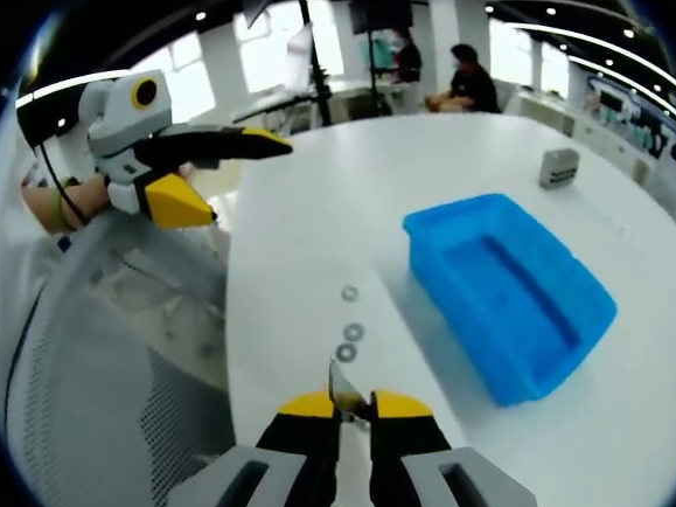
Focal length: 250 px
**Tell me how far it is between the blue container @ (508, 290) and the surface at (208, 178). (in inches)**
Around 128.2 inches.

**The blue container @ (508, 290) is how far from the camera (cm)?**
Around 18.4 centimetres.

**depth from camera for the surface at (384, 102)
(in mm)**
Around 1839 millimetres.

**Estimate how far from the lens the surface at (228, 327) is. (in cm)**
Around 20.9 centimetres.

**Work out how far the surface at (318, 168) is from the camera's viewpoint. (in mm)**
Around 431 millimetres.

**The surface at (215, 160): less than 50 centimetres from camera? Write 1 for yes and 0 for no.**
1

